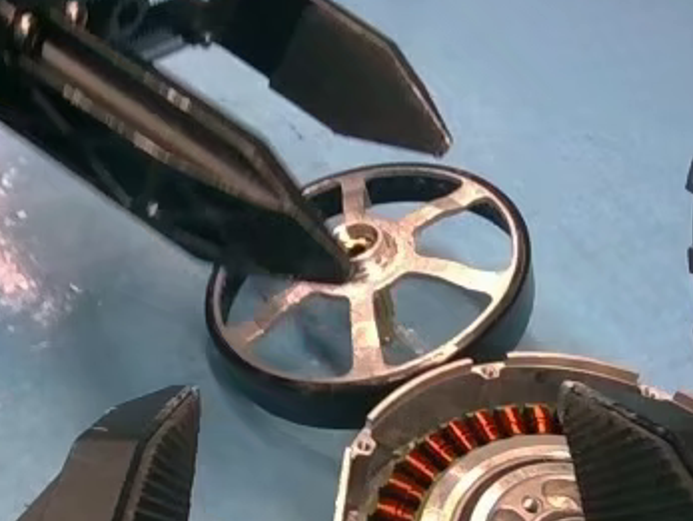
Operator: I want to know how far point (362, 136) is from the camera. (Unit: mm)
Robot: 208 mm
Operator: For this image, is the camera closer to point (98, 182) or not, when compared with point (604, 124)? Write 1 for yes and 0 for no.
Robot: 1
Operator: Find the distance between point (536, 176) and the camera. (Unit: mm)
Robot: 280 mm
